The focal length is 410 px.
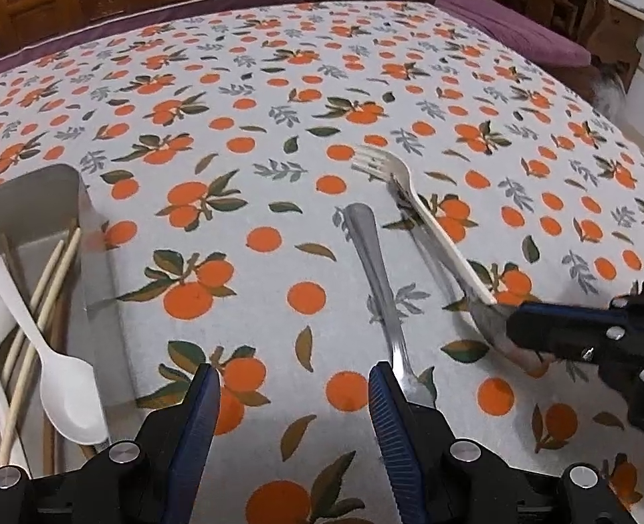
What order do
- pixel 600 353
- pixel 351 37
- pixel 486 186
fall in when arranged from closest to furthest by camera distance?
1. pixel 600 353
2. pixel 486 186
3. pixel 351 37

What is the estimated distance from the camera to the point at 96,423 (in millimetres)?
149

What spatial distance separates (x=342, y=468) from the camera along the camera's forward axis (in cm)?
16.4

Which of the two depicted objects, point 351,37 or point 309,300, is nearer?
point 309,300

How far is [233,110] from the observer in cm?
34.3

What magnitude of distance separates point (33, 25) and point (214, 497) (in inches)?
51.42

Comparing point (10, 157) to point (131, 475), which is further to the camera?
point (10, 157)

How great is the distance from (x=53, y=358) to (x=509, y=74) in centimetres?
55.8

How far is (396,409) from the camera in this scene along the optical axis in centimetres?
9.2

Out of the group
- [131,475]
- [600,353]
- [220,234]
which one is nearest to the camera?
[131,475]

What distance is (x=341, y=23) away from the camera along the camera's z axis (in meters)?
0.523

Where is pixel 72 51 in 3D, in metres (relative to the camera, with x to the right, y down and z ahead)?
(-0.365, -0.318, 0.472)

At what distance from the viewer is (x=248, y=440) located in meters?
0.170

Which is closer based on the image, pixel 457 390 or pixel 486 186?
pixel 457 390

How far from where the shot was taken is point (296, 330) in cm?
20.7

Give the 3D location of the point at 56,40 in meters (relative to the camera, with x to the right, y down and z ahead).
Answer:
(-0.707, -0.611, 0.824)

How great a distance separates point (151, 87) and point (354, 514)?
41.2cm

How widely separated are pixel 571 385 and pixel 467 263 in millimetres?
94

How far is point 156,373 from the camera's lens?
18.6 cm

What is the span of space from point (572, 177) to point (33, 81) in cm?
63.7

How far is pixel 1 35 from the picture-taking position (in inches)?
31.29

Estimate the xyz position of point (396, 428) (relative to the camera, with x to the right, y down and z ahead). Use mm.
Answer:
(18, 38, 88)

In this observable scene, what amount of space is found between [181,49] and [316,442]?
47.6 cm
